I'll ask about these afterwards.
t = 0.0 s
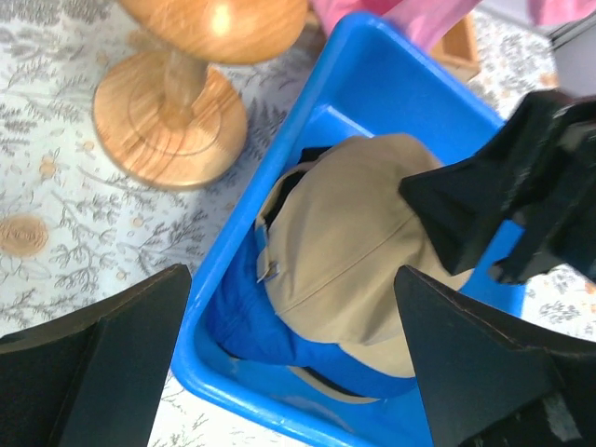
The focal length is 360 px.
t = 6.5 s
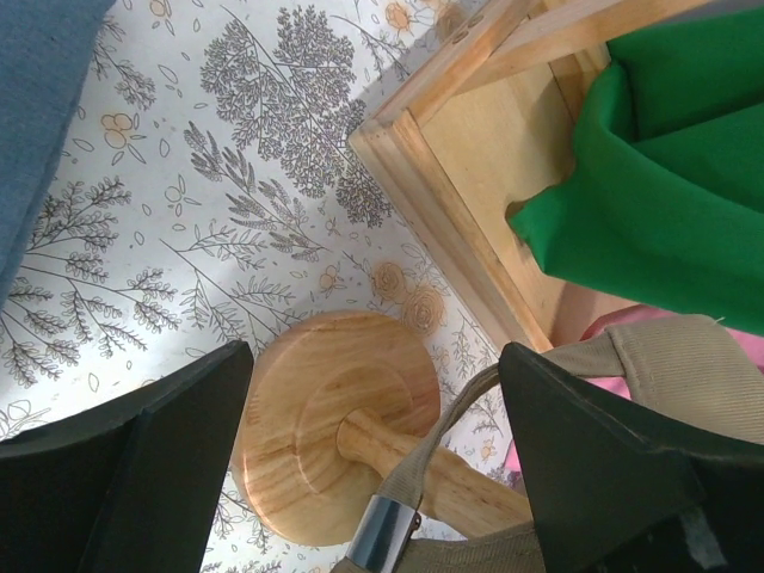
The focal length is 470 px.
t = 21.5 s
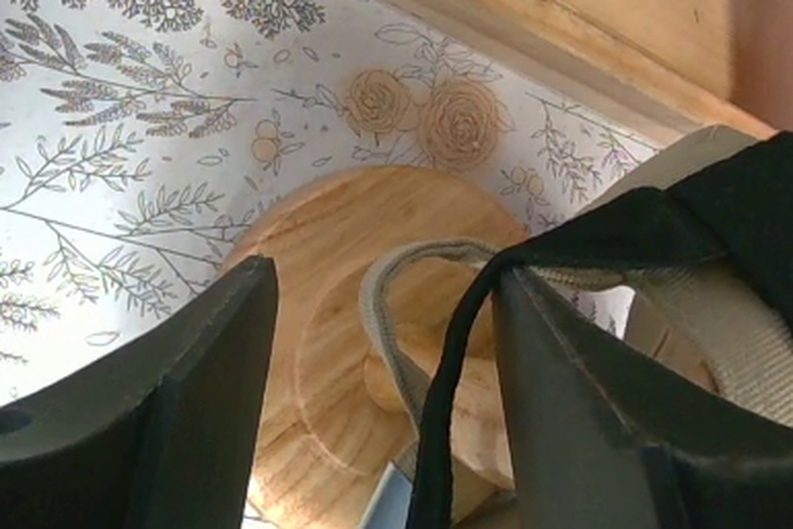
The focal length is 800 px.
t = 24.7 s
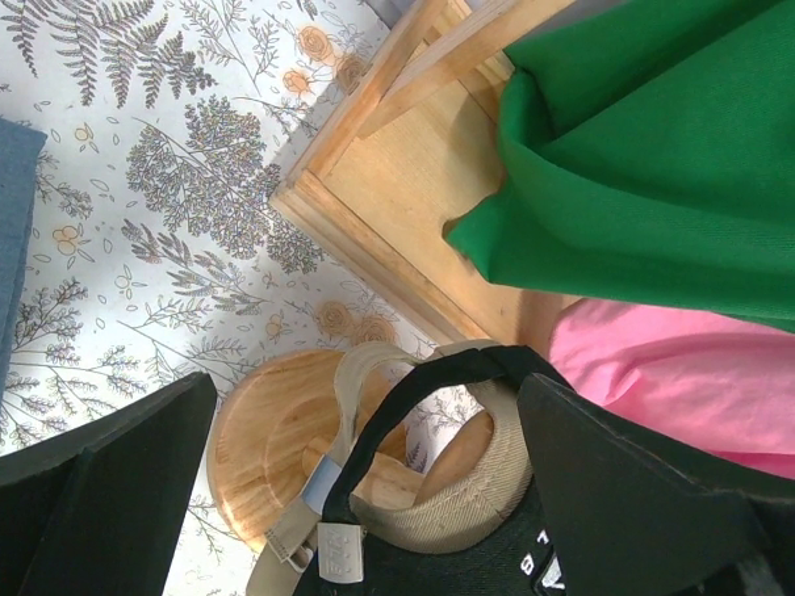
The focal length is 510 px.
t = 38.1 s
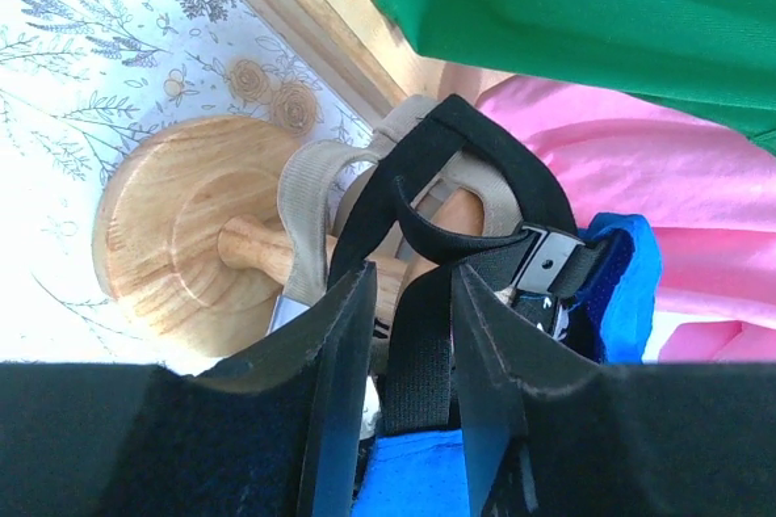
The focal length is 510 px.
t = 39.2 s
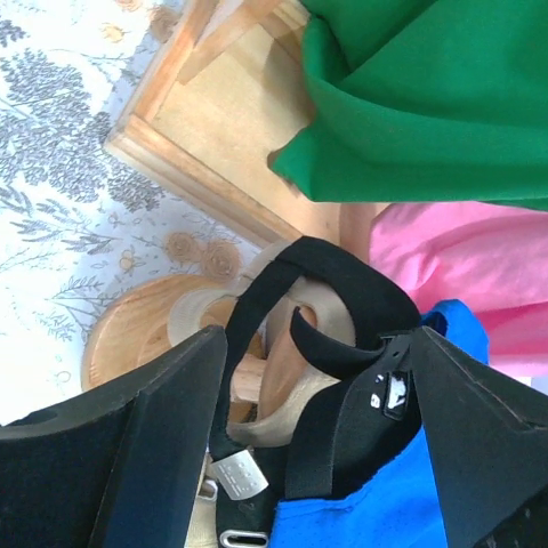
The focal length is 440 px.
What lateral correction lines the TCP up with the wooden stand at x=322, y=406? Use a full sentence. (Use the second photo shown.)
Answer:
Seen from the wrist camera, the wooden stand at x=322, y=406 is offset from the fingertips by 3.4 cm to the left.
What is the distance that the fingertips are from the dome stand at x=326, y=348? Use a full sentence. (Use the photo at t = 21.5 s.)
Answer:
Distance from the claw tips to the dome stand at x=326, y=348 is estimated at 15.9 cm.
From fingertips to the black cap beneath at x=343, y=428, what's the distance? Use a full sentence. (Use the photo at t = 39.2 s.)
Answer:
The gap from the gripper tips to the black cap beneath at x=343, y=428 is around 6.3 cm.
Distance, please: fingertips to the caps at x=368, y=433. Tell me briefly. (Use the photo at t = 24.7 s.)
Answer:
The caps at x=368, y=433 sit 4.3 cm from the gripper's fingertips.
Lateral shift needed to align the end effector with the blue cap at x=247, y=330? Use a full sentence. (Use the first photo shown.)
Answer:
Lining my fingers up with the blue cap at x=247, y=330 takes a sideways move of 4.2 cm to the left.
